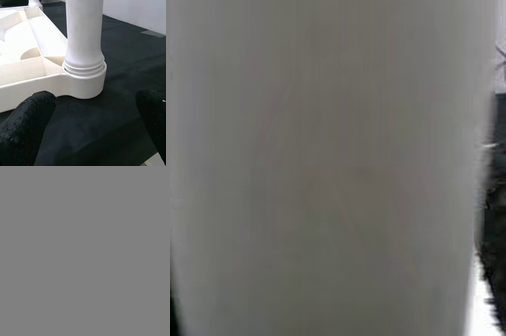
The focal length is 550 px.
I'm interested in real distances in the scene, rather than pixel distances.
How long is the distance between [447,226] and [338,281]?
0.013m

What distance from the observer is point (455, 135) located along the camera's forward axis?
5.7 cm

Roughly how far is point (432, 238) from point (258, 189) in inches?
0.74

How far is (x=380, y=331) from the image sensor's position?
2.25 inches

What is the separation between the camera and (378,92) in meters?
0.053

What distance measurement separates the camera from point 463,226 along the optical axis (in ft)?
0.197

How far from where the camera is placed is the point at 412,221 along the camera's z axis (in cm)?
5.6

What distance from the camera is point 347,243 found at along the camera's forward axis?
0.177ft

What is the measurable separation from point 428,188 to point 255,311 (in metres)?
0.021

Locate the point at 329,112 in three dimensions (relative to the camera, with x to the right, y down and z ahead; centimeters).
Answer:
(-0.1, -0.5, 5.2)

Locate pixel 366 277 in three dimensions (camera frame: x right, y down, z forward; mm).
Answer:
(3, 11, 55)

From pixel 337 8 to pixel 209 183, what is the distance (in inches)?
0.83

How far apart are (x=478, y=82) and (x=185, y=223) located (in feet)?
0.112

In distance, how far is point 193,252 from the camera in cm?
5.6

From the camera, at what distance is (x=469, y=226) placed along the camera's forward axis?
61 mm

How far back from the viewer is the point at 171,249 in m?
0.058

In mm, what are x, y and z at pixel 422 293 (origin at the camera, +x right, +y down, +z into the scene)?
(9, 13, 58)

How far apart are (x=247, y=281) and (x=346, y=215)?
0.012 meters
